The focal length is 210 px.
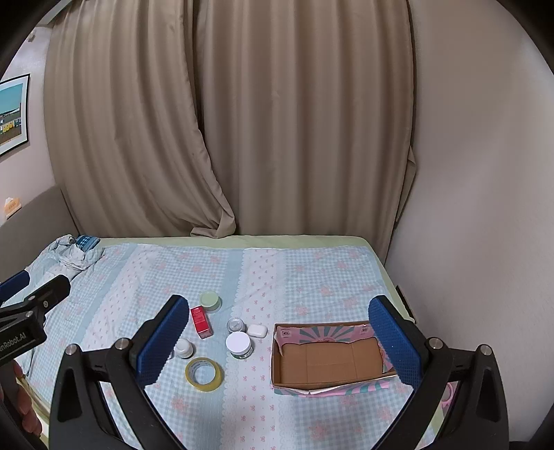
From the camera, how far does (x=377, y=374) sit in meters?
0.430

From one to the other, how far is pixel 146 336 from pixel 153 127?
42.35 inches

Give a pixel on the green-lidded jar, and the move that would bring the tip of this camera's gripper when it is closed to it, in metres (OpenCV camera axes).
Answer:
(211,300), offset (-0.214, 0.167, 0.501)

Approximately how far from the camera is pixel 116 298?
0.632 meters

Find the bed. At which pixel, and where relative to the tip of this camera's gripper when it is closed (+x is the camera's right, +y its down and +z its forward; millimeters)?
(312, 274), offset (124, 104, 640)

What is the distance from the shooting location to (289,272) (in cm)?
77.9

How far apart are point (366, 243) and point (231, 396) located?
84.8 cm

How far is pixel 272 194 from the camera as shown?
3.249 ft

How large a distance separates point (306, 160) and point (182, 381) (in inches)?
37.20

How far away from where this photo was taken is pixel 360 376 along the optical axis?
1.430 ft

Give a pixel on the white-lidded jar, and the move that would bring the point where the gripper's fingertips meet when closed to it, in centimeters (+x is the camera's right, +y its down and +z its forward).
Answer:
(238, 344), offset (-10.5, 25.0, 37.3)

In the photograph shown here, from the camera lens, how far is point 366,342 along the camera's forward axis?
0.517 metres

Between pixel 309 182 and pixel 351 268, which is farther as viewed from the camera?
pixel 309 182

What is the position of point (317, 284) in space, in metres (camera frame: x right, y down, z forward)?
(0.137, 0.170, 0.724)

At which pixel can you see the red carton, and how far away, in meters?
[201,321], 0.559 meters

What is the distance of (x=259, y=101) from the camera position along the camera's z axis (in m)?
0.758

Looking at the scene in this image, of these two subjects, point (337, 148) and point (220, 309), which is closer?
point (220, 309)

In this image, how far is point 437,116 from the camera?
0.516 metres

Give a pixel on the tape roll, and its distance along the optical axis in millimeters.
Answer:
(203, 374), 455 millimeters

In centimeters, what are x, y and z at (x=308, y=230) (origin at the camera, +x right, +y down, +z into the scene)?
(15.7, -3.1, 108.4)

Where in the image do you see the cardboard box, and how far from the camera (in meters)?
(329, 360), 0.489 meters

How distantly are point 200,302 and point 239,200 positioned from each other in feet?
1.720

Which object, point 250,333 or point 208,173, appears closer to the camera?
point 250,333
